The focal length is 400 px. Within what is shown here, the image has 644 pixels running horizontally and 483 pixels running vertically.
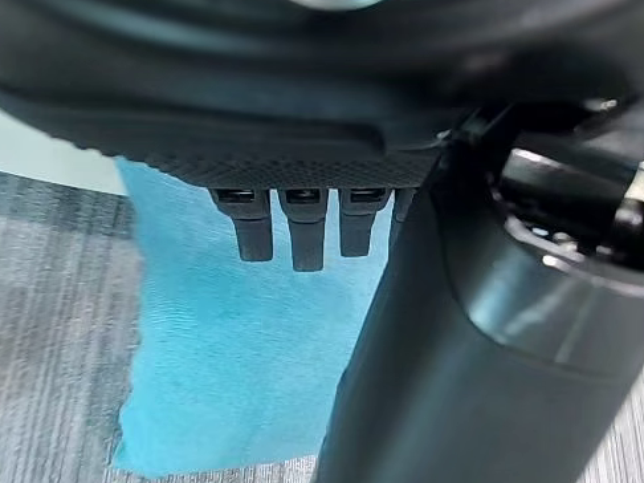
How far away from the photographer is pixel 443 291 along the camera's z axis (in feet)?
0.23

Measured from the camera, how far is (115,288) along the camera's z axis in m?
0.54

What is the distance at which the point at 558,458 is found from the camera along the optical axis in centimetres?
7.4

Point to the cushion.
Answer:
[232,346]

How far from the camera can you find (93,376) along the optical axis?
51.5cm

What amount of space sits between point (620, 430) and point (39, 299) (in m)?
1.18

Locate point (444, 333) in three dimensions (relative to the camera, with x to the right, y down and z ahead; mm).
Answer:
(22, 16, 70)

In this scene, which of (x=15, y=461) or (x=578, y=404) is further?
(x=15, y=461)

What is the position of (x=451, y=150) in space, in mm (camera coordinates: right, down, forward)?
(24, -17, 74)

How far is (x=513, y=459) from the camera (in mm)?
75

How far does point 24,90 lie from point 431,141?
68 mm

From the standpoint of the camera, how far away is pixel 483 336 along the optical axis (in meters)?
0.07

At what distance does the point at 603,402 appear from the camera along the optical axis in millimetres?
69

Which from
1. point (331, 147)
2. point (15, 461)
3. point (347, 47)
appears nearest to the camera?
point (347, 47)

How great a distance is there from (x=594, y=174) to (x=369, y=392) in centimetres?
5.9

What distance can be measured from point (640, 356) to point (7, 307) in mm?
604

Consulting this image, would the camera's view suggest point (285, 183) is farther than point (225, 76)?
Yes

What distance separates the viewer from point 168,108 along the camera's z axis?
0.218ft
